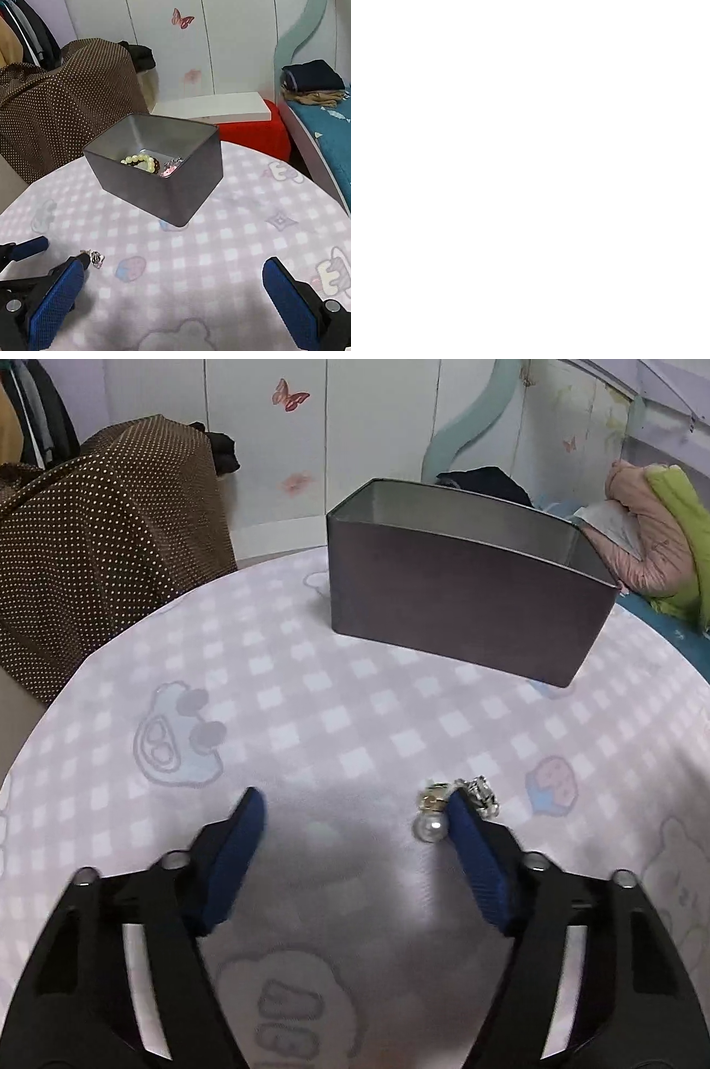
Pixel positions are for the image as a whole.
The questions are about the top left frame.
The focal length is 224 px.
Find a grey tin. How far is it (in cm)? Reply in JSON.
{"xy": [195, 182], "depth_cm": 21.6}
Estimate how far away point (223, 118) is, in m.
1.024
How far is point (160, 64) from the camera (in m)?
1.133
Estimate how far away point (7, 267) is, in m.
0.234
